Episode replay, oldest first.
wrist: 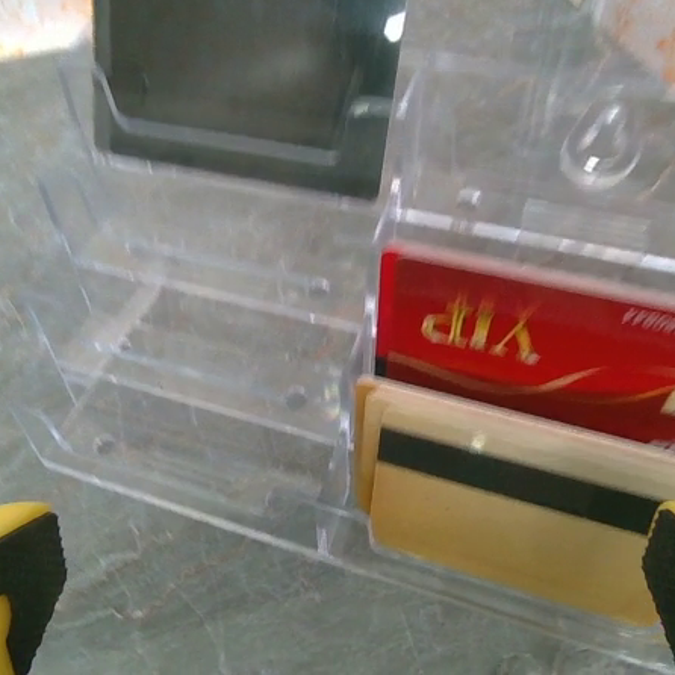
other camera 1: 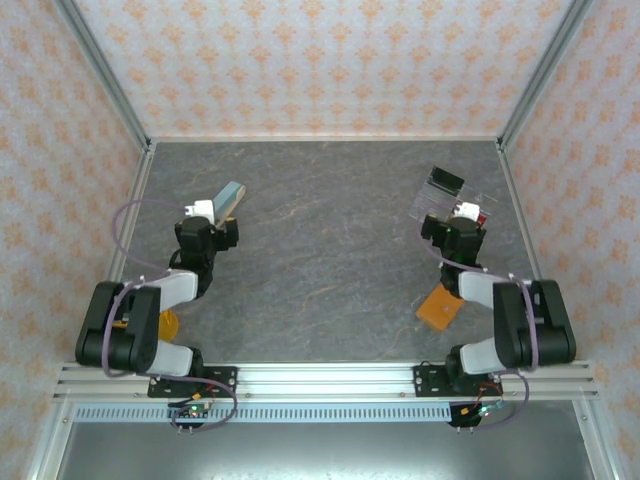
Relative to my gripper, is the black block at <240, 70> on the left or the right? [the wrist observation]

Left, judging by the image.

